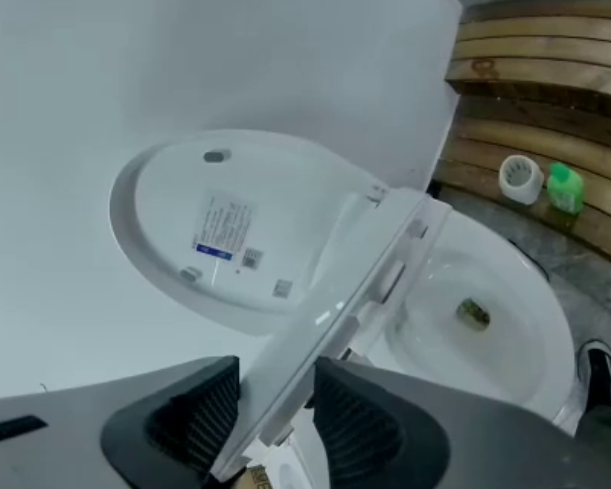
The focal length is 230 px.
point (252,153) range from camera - 16.0 in
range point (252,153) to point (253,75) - 7.8 in
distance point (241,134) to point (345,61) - 14.6 in
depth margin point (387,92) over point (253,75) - 6.2 in
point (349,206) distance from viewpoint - 20.4 in
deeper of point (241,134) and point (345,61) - Point (345,61)
